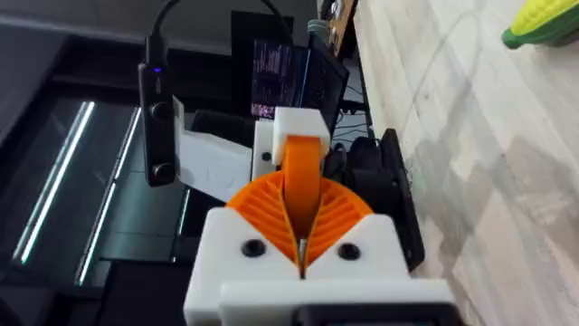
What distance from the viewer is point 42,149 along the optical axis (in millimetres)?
2752

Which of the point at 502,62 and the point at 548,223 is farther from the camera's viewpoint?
the point at 502,62

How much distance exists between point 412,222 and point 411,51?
23.4 centimetres

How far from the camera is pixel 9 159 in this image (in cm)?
263.1

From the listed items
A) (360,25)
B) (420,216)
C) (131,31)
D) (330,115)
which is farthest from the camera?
(131,31)

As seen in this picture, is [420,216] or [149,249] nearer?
[420,216]

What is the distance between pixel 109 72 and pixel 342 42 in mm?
2555

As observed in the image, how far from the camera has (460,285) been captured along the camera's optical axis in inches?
11.73

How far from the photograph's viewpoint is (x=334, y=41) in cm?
149.6

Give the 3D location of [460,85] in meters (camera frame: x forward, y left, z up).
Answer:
(0.331, -0.167, 0.072)

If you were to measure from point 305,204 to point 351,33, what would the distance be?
52.05 inches

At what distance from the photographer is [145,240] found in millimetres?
2739

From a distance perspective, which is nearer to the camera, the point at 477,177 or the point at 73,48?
the point at 477,177

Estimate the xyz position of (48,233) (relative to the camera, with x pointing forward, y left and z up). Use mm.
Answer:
(2531, 1876, -577)

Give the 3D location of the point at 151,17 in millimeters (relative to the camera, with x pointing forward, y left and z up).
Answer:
(3016, 1294, 1280)

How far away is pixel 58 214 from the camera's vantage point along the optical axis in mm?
2615

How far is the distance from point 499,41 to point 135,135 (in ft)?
10.84

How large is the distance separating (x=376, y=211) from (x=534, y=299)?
0.671 ft

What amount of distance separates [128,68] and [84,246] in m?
1.63

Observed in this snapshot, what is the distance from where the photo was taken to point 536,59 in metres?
0.24

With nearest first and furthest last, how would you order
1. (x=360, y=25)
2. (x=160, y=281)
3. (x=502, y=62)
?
(x=502, y=62)
(x=360, y=25)
(x=160, y=281)

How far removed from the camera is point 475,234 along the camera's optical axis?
0.938ft

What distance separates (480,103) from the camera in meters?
0.30
